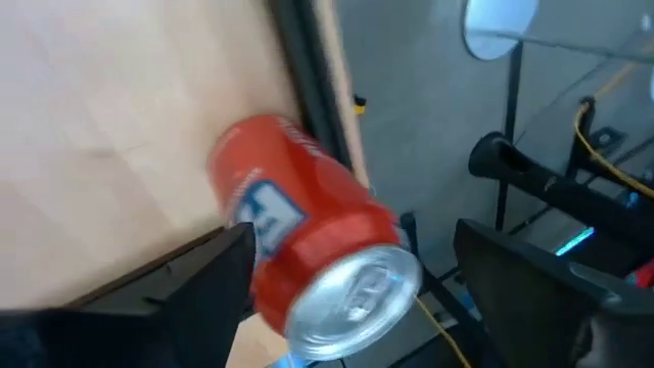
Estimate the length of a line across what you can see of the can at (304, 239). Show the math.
True span: about 13.3 cm
Edge pixels: (218, 140), (385, 332)
Span in pixels = sqrt((385 - 218)^2 + (332 - 140)^2) = 254 px
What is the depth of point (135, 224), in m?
0.206
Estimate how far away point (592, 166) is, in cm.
231.8
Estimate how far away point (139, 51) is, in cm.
16.3
